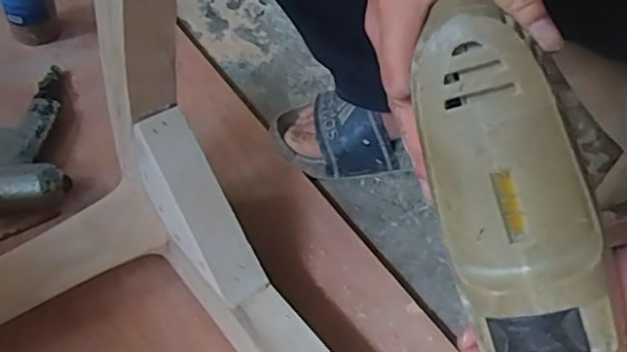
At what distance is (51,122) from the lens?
23.18 inches

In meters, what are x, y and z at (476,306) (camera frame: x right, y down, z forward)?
(0.066, 0.052, 0.244)

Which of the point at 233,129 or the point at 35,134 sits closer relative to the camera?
the point at 35,134

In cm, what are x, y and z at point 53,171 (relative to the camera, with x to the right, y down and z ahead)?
(-23.6, -0.4, 53.0)

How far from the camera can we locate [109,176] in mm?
577

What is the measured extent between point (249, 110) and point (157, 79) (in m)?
0.25

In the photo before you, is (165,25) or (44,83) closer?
(165,25)

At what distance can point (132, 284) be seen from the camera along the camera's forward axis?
0.50 meters

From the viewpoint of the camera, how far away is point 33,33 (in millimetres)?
679

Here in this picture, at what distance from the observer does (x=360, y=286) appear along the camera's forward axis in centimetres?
53.4

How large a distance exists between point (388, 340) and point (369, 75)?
0.746ft

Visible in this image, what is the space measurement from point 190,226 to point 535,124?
28.6 centimetres

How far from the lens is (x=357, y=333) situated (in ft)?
1.64

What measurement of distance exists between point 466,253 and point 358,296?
294 mm

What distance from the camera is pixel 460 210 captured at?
0.24m

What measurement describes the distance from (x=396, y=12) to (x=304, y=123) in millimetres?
373

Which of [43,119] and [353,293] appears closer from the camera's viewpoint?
[353,293]

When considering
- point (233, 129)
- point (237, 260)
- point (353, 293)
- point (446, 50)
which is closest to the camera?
point (446, 50)

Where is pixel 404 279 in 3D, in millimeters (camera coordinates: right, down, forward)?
(83, 94, 553)

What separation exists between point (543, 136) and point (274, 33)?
23.52 inches

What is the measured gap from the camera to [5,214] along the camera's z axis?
20.86 inches

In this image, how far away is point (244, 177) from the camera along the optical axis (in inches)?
23.44

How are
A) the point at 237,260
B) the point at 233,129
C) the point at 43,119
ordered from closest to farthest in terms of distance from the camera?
the point at 237,260 → the point at 43,119 → the point at 233,129
